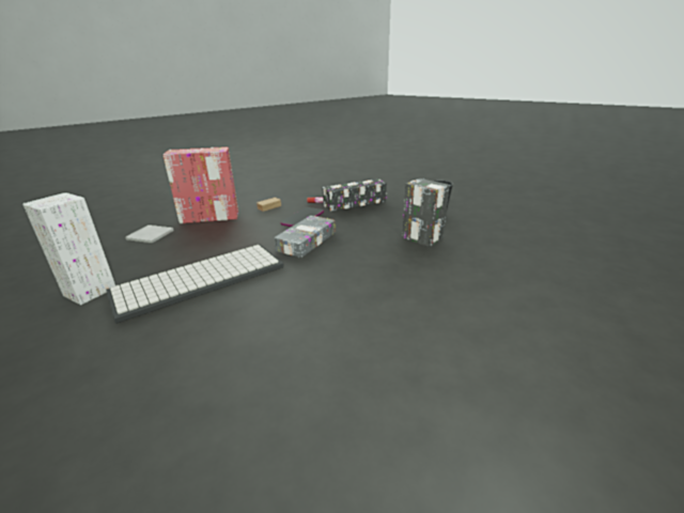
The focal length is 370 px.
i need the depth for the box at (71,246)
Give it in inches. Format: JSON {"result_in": 28.2}
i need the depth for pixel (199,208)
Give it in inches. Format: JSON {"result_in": 44.7}
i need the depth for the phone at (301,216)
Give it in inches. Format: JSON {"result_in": 45.4}
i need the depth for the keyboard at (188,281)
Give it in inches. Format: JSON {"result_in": 31.4}
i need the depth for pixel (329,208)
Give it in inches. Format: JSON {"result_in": 47.9}
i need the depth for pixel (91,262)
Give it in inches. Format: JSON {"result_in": 29.8}
